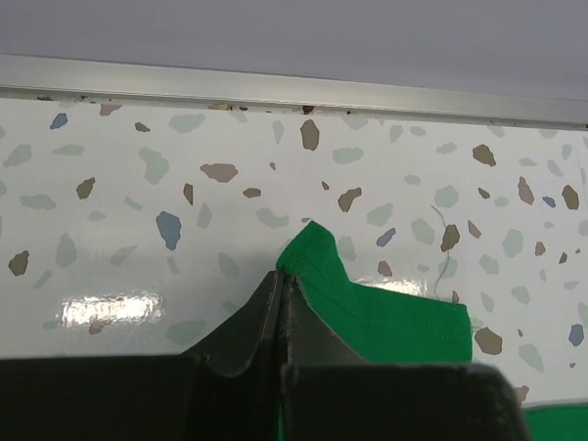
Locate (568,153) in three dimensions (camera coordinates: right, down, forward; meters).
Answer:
(0.212, -0.052, 0.284)

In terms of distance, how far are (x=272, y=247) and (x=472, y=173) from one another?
150 millimetres

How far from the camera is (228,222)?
22.1cm

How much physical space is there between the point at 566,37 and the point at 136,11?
0.929ft

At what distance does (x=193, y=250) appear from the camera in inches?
8.41

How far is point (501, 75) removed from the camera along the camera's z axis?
272mm

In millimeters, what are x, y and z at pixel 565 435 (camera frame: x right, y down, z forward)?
(174, 138, 238)

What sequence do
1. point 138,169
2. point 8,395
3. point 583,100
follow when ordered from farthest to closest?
point 583,100 → point 138,169 → point 8,395

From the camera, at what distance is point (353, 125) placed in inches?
9.82

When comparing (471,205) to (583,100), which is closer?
(471,205)

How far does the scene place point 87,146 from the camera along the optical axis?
0.212 m

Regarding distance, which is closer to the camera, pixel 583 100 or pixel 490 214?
pixel 490 214

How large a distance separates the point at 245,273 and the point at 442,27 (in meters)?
0.200

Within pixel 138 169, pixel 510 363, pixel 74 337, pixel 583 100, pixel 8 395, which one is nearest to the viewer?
pixel 8 395

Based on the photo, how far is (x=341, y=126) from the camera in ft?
0.812

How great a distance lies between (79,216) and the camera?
0.672ft

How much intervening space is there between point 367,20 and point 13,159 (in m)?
0.216

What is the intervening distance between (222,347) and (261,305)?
29mm

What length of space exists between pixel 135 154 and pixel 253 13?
0.354 feet

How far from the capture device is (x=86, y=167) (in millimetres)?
210

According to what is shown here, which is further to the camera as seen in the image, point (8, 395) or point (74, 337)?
point (74, 337)

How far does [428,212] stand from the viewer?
24.9 centimetres

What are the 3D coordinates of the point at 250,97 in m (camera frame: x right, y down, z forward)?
(-0.028, -0.079, 0.245)
